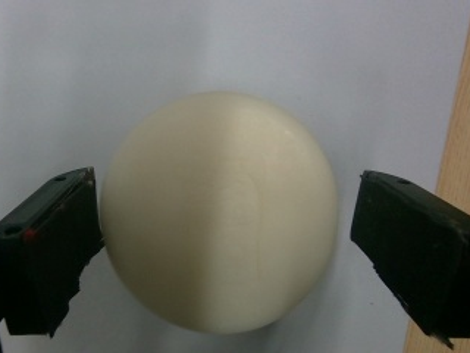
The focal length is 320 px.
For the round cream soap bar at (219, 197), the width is 5.9 cm.
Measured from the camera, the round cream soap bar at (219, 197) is 8.0 cm away.
